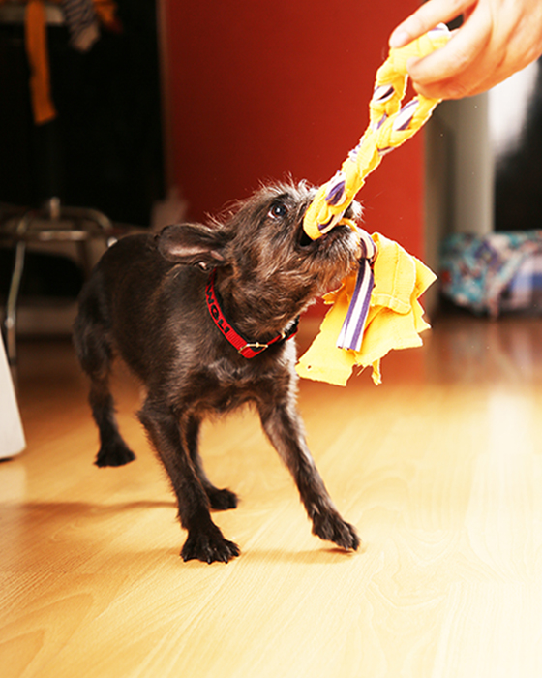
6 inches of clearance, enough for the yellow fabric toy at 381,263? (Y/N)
Y
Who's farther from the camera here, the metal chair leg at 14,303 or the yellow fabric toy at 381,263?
the metal chair leg
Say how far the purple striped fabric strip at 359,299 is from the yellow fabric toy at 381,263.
~1.2 inches
